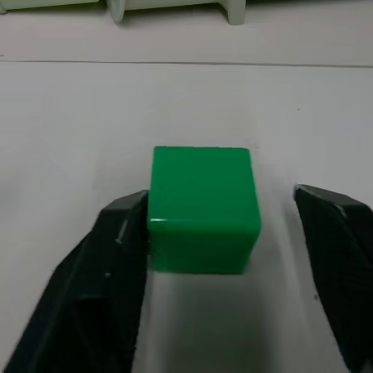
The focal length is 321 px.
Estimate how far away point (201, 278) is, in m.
0.095
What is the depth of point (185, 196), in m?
0.086
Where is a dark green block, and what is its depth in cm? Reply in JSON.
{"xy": [201, 206], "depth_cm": 8.4}
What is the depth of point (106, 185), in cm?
12.0
